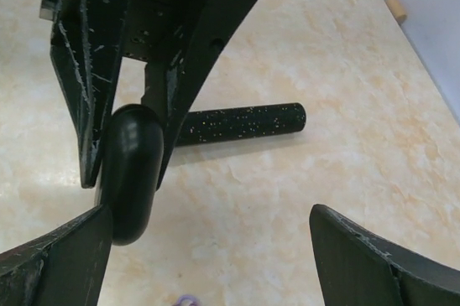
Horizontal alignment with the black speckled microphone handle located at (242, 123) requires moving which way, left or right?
right
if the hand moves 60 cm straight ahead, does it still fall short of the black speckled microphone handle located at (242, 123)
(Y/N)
N
